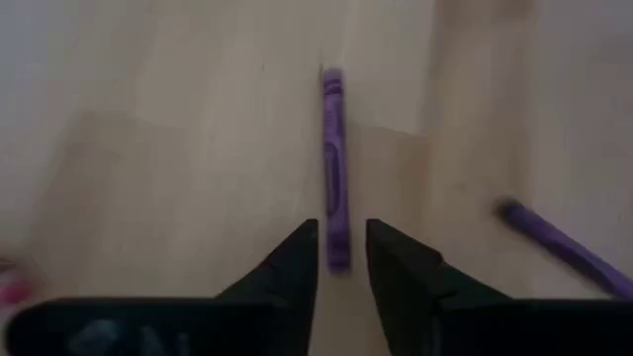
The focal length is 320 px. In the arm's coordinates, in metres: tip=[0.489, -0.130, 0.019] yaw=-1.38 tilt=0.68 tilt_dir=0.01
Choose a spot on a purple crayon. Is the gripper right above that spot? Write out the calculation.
Purple crayon: at (337, 231)
Going straight down, the gripper lands at: (341, 241)
Offset right in the image ≈ -0.001 m
Offset up in the image ≈ 0.004 m
Image right, in the arm's axes = (cos(yaw), sin(yaw)) = (cos(-1.38), sin(-1.38)) = (0.190, -0.982)
Image up, in the arm's axes = (-sin(yaw), cos(yaw)) = (0.982, 0.190)
Move = offset right * image right + offset up * image up = -0.001 * (0.190, -0.982) + 0.004 * (0.982, 0.190) = (0.004, 0.002) m
Goal = tip + move = (0.489, -0.130) + (0.004, 0.002) = (0.493, -0.128) m
Length of the move = sqrt(0.004^2 + 0.002^2) = 0.004 m
Lined up (within 0.02 m)? 0.004 < 0.02, so yes
